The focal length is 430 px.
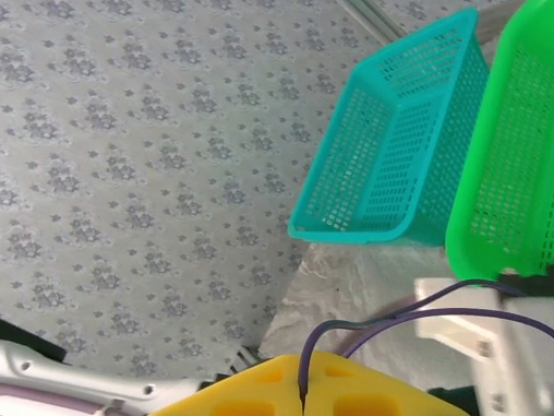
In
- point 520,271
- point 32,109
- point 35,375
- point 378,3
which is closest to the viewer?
point 35,375

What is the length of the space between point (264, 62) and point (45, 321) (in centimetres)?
58.2

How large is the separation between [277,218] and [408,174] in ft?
0.939

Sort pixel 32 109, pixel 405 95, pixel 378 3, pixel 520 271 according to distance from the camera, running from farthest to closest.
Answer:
pixel 378 3, pixel 405 95, pixel 32 109, pixel 520 271

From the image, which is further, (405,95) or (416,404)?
(405,95)

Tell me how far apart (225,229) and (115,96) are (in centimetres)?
29.4

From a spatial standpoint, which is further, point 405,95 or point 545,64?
point 405,95

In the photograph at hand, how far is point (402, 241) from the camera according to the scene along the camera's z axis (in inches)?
21.65

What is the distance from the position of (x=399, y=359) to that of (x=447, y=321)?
0.399m

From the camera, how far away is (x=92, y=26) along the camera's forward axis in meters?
0.680

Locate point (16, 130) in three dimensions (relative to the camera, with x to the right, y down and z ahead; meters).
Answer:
(-0.387, -0.115, 0.650)

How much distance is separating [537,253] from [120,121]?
0.626 metres

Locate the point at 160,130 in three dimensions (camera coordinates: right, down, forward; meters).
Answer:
(-0.197, -0.132, 0.738)

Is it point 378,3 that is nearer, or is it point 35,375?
point 35,375

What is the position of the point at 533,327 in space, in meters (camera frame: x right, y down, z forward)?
(0.083, 0.039, 0.133)

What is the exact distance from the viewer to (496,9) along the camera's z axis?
2.222 ft

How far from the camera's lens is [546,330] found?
0.428 ft

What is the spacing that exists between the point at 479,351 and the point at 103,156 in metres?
0.670

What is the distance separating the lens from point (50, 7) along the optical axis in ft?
2.148

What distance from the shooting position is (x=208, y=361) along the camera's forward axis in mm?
813

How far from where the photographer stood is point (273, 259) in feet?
2.798

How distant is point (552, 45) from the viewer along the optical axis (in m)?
0.486

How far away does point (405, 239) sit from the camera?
513 mm
